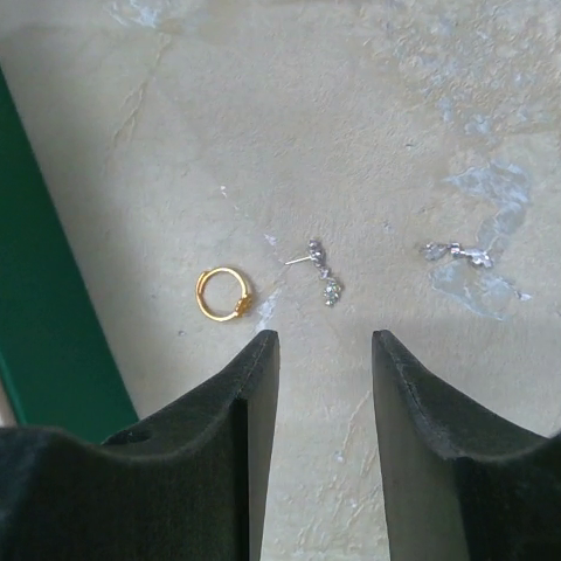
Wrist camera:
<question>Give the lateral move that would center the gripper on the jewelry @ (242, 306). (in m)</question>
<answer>Something like 0.032 meters left.</answer>
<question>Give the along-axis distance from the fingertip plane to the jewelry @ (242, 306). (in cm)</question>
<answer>3.7 centimeters.</answer>
